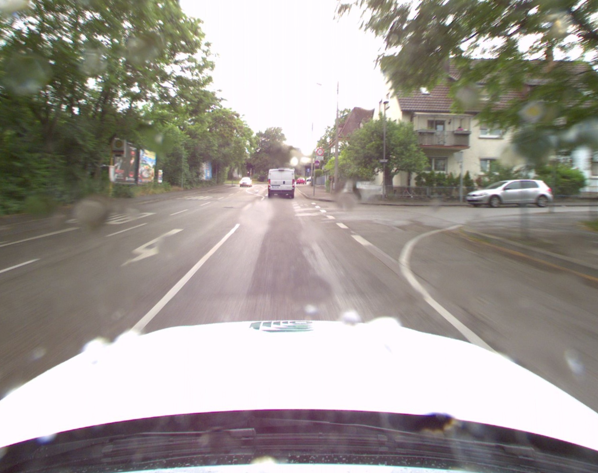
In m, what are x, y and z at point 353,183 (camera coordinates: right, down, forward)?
(3.79, -3.77, 27.23)

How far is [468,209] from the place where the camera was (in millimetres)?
20012

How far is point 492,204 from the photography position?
2055 centimetres

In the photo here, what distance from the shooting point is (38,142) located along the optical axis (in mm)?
15705

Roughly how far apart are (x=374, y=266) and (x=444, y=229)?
685 cm

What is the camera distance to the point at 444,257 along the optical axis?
7709 millimetres

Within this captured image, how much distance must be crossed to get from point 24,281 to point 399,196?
995 inches

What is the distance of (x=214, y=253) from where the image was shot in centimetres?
801

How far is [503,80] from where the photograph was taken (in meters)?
14.5

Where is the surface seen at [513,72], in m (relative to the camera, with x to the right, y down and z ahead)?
(7.31, -5.52, 12.92)

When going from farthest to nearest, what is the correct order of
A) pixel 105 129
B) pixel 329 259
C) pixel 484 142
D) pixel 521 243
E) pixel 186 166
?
pixel 186 166
pixel 484 142
pixel 105 129
pixel 521 243
pixel 329 259

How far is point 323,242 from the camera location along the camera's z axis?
31.6 ft

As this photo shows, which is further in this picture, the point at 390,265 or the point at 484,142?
the point at 484,142

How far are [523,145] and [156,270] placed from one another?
26.7ft

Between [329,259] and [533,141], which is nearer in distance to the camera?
[329,259]

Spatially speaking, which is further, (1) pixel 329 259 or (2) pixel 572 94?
(2) pixel 572 94

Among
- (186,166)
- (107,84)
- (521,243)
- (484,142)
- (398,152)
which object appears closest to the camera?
(521,243)

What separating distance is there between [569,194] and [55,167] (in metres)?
28.6

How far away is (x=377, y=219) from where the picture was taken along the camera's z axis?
15.0 meters

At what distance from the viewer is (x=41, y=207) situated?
14.2 metres

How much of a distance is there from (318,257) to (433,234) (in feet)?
15.3

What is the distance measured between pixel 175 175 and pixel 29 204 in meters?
22.4

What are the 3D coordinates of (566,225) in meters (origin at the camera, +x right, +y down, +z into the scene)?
(7.62, -0.37, 11.62)
